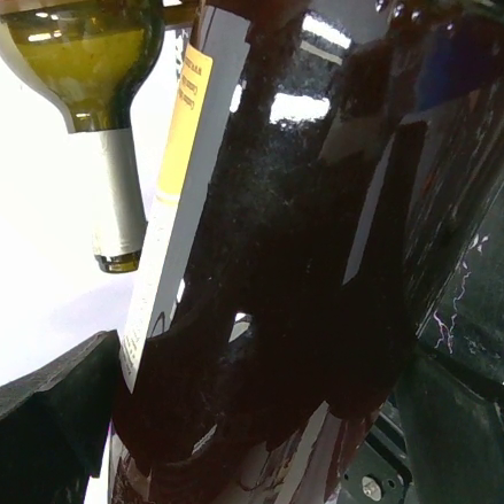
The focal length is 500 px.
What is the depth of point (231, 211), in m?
0.09
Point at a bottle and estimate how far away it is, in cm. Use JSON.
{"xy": [358, 103], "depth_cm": 7.9}
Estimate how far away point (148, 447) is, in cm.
11.7
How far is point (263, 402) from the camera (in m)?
0.11
